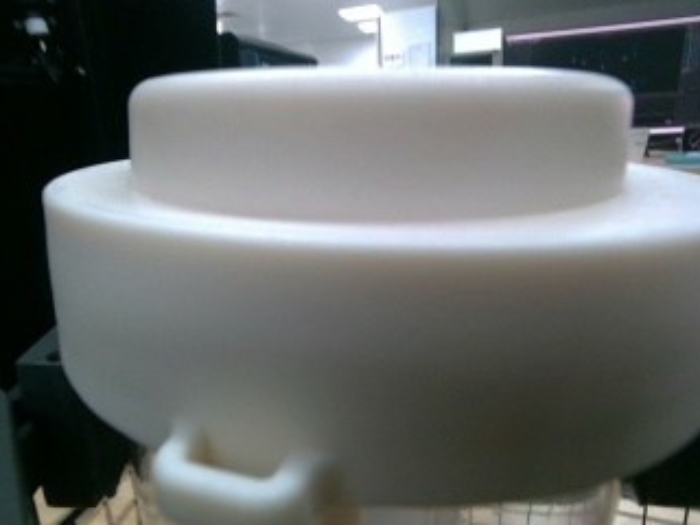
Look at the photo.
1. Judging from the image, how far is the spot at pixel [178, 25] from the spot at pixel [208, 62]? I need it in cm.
11.5 cm.
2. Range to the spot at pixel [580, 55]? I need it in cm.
160.5 cm.
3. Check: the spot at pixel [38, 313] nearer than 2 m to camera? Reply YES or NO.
YES.
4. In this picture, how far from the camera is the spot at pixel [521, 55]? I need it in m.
1.640 m.
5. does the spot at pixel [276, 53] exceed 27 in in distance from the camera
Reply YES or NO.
YES.
